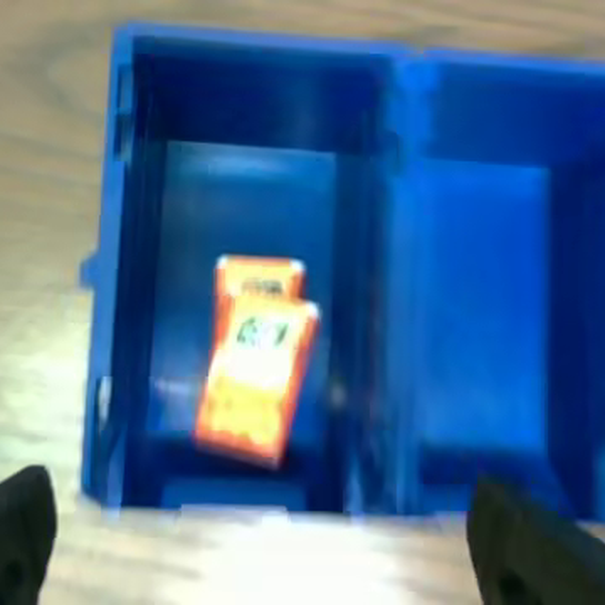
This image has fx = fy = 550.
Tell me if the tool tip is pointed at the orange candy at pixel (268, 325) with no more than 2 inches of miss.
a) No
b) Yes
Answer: b)
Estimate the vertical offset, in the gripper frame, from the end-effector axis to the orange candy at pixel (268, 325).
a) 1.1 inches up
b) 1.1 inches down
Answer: b)
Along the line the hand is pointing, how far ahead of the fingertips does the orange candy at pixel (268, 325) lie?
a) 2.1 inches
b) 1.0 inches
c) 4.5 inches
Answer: c)
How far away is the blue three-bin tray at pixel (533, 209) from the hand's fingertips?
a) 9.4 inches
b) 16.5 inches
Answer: a)
